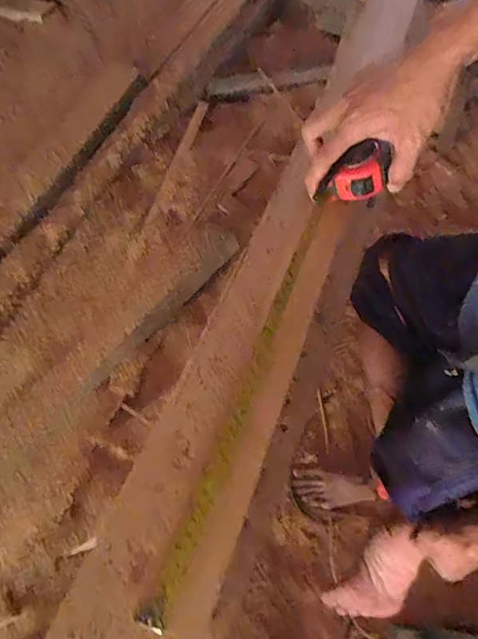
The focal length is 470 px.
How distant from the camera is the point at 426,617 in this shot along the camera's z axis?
0.997m

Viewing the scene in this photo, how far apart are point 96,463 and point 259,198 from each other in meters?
0.963

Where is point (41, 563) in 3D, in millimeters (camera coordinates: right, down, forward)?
(-414, 509, 980)

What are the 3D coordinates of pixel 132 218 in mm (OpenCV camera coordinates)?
(-331, -316, 1452)

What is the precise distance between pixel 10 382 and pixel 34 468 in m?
0.264

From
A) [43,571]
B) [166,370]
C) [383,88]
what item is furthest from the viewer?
[166,370]

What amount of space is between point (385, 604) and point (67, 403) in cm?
77.9

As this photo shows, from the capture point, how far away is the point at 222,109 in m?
1.841

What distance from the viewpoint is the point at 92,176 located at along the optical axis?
4.624 feet

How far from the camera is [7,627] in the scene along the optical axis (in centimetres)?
93.8

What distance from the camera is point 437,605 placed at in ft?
3.304

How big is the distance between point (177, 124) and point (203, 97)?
180mm

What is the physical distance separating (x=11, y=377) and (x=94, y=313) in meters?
0.262

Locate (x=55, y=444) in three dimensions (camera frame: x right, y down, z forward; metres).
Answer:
(-0.416, 0.282, 1.060)

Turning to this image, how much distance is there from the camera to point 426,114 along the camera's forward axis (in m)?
0.397

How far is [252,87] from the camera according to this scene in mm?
1824

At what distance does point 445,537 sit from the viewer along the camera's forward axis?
510 mm

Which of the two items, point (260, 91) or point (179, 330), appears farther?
point (260, 91)

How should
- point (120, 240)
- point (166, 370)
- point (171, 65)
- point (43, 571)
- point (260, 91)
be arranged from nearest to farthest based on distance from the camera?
point (43, 571)
point (166, 370)
point (120, 240)
point (171, 65)
point (260, 91)

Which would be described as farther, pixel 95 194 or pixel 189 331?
pixel 95 194

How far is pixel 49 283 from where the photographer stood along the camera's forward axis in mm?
1266

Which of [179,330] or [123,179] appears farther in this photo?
[123,179]

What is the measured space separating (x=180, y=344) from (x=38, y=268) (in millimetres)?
442
